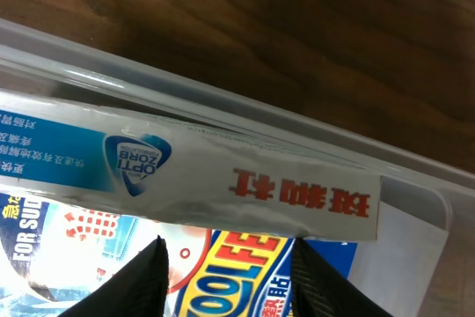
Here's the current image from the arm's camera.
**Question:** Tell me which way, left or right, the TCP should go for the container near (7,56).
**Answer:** From what I can see, left.

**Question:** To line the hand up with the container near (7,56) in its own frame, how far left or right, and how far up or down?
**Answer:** It's 10.3 cm to the left and 5.9 cm up.

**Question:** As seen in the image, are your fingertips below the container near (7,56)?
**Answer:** Yes.

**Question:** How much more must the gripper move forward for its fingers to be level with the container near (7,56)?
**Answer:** Still 6.6 cm.

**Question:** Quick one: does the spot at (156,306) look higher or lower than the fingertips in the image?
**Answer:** The spot at (156,306) is lower in the image.

